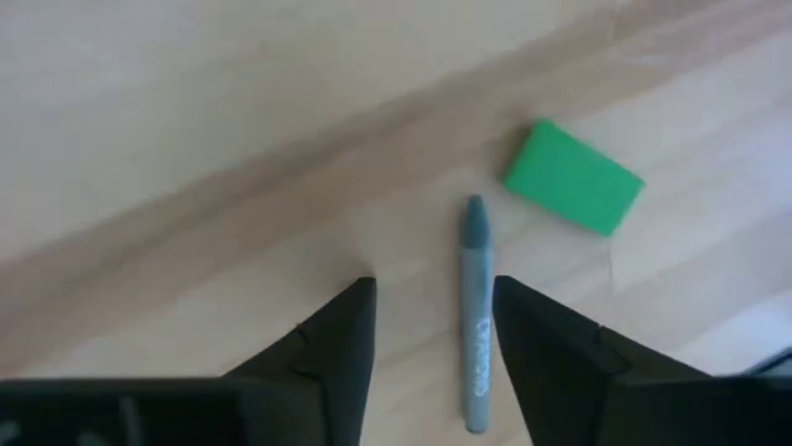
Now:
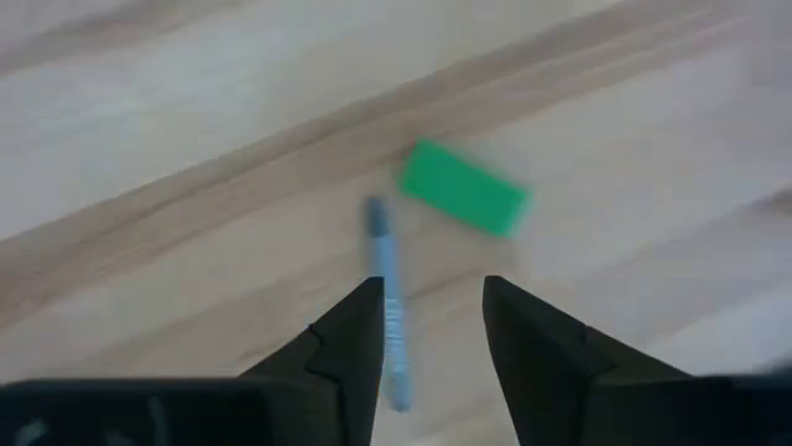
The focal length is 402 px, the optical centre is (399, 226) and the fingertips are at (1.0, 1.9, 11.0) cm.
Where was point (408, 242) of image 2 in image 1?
[505, 247]
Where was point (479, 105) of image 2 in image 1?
[602, 73]
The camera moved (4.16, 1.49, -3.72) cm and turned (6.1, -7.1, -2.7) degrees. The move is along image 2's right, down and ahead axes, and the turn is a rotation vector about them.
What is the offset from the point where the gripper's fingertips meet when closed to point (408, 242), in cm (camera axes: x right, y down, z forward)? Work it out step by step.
In image 1: (505, 247)
Lens distortion: small
Without the rotation = (505, 247) rotated by (-6.1, 7.1, 2.7) degrees = (560, 299)
Disparity in x = 560 − 408 = 152 px
Pixels from centre = 560 − 399 = 161 px
Depth = (focal length × move right − pixels from centre × move ahead) / disparity = (402 × 4.16 − 161 × (-3.72)) / 152 = (1672.32 − (-598.92)) / 152 = 2271.24 / 152 = 14.9 cm
Right of the camera = (x − centre x) × depth / focal length = (408 − 399) × 14.9 / 402 = 0.3 cm
Down from the camera = (y − centre y) × depth / focal length = (242 − 226) × 14.9 / 402 = 0.6 cm
From the fingertips = (right, down, depth) − fingertips = (0.3, 0.6, 14.9) − (1.0, 1.9, 11.0) = (-0.7, -1.3, 3.9) cm
Would the fingertips close on that exact spot? no
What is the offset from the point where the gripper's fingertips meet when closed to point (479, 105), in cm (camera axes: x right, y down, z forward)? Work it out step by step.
In image 1: (602, 73)
Lens distortion: small
Without the rotation = (602, 73) rotated by (-6.1, 7.1, 2.7) degrees = (667, 122)
Disparity in x = 667 − 479 = 188 px
Pixels from centre = 667 − 399 = 268 px
Depth = (focal length × move right − pixels from centre × move ahead) / disparity = (402 × 4.16 − 268 × (-3.72)) / 188 = (1672.32 − (-996.96)) / 188 = 2669.28 / 188 = 14.2 cm
Right of the camera = (x − centre x) × depth / focal length = (479 − 399) × 14.2 / 402 = 2.8 cm
Down from the camera = (y − centre y) × depth / focal length = (105 − 226) × 14.2 / 402 = -4.3 cm
From the fingertips = (right, down, depth) − fingertips = (2.8, -4.3, 14.2) − (1.0, 1.9, 11.0) = (1.8, -6.2, 3.2) cm
Would the fingertips close on that exact spot? no
